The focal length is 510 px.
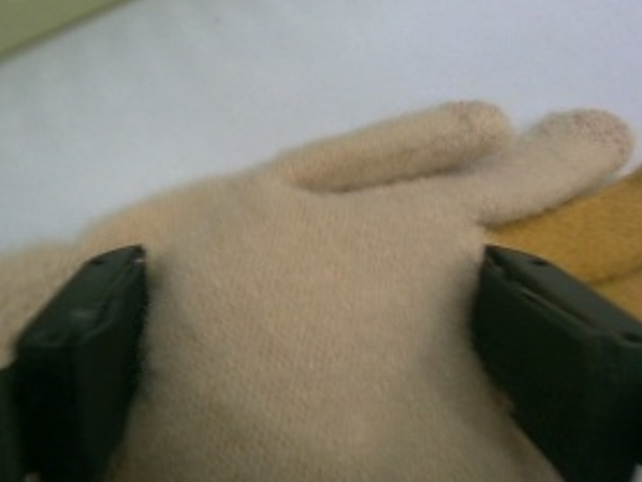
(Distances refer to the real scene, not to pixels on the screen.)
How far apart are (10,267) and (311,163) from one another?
65mm

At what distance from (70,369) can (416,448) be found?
0.057 m

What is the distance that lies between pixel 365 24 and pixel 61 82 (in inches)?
3.58

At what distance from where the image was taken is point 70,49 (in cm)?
13.9

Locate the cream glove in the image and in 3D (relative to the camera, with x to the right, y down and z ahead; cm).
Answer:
[288,346], at (-0.6, 1.9, 8.8)

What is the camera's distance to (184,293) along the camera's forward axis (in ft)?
0.293

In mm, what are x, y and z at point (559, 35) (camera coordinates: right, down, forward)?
(74, -64, 166)

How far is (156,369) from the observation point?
3.34 inches

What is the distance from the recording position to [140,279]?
8.8cm

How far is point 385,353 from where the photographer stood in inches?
3.62

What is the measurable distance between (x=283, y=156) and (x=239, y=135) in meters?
0.024

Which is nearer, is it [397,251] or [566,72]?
[397,251]

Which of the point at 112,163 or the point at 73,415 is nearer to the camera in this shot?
the point at 73,415

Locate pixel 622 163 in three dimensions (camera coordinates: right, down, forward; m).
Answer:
(0.074, -0.019, 0.134)

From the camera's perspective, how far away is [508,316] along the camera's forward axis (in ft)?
0.289

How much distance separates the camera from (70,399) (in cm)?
6.2

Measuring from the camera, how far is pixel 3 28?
13.1 cm

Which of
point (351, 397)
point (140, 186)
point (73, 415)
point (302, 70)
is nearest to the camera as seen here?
point (73, 415)
